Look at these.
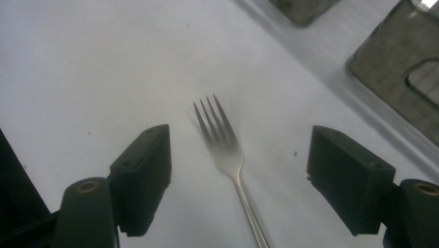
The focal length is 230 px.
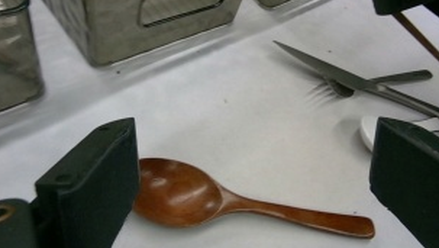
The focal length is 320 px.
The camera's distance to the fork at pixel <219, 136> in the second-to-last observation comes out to 0.185m.
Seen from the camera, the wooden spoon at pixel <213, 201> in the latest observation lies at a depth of 0.198m.
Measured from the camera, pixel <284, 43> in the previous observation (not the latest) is 0.197m away.
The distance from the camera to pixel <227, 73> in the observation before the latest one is 0.196m.
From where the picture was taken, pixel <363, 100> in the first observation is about 0.179m away.
